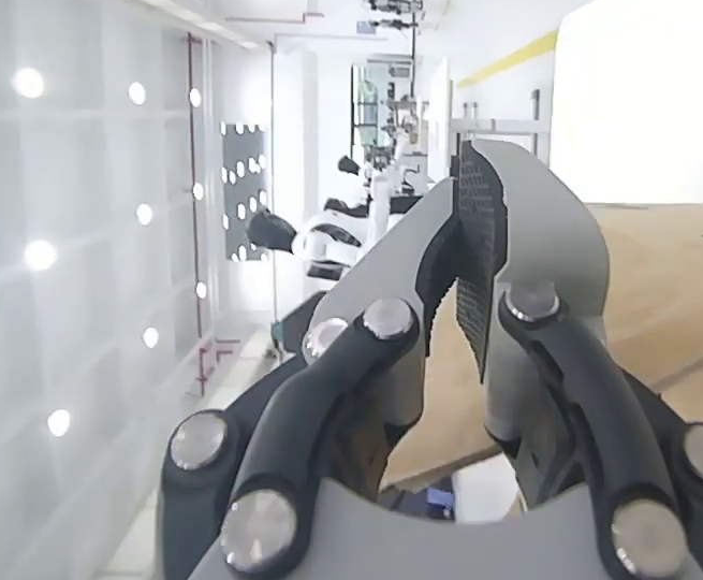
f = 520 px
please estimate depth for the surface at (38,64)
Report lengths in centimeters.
About 472.8 centimeters
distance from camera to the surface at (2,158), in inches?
About 177.7 inches
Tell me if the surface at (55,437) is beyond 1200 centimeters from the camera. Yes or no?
No
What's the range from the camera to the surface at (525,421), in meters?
About 0.091 meters
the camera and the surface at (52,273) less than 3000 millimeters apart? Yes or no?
No
